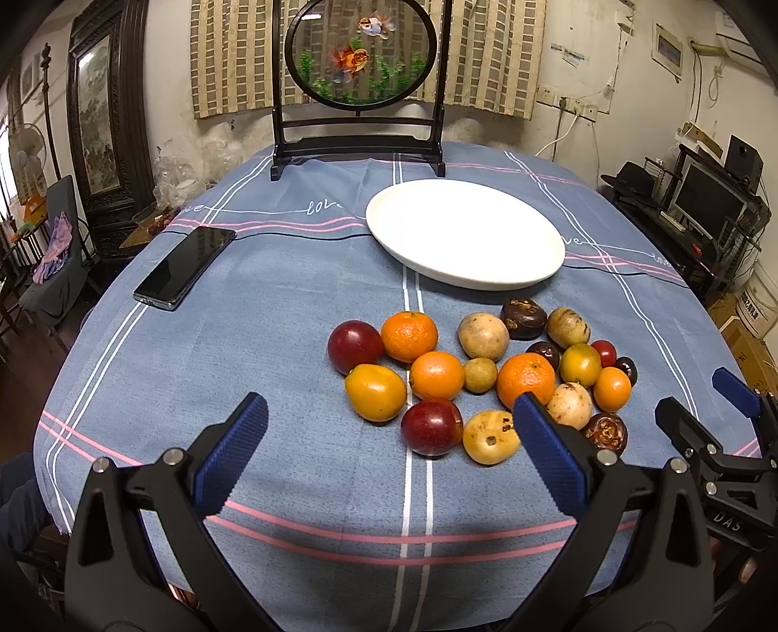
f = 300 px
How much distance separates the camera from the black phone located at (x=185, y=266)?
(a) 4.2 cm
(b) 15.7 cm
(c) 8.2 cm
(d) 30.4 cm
(d) 30.4 cm

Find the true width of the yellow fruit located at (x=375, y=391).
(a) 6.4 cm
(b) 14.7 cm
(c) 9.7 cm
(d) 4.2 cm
(d) 4.2 cm

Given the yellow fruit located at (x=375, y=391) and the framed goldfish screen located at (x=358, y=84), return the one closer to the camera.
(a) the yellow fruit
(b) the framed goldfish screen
(a) the yellow fruit

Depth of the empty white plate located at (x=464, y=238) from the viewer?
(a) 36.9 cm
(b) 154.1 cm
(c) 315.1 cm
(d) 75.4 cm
(a) 36.9 cm

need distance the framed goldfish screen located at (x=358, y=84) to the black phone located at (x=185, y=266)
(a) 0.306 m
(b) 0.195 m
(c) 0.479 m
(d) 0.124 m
(c) 0.479 m

